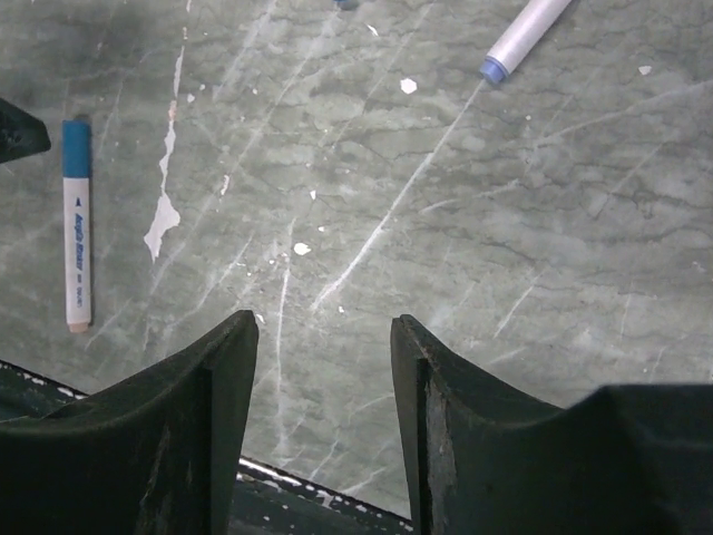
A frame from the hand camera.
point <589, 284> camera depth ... 9 inches
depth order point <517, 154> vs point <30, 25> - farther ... point <30, 25>
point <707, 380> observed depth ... 9 inches
